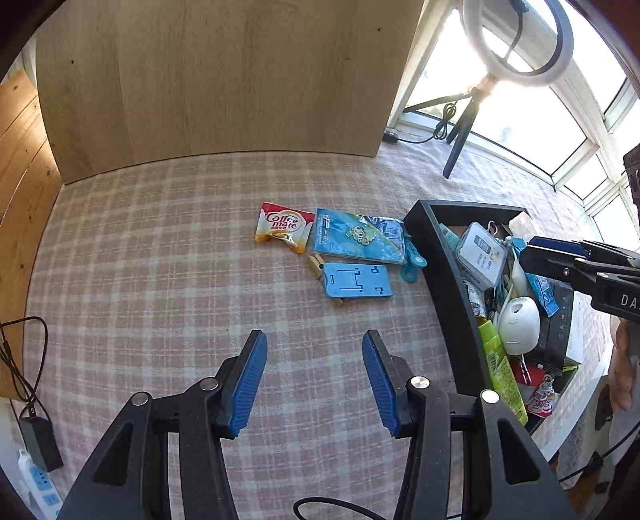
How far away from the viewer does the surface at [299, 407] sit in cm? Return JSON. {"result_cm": 18.6}
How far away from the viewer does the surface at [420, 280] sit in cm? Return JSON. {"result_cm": 25.8}
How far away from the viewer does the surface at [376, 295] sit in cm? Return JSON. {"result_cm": 23.5}
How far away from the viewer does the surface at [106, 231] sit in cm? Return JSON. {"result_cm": 20.9}
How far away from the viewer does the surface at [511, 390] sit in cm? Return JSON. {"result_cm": 17.9}
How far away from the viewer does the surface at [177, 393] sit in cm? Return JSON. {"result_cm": 16.9}
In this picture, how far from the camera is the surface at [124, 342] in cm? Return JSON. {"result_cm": 17.4}
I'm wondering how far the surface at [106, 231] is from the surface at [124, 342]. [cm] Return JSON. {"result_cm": 13.6}
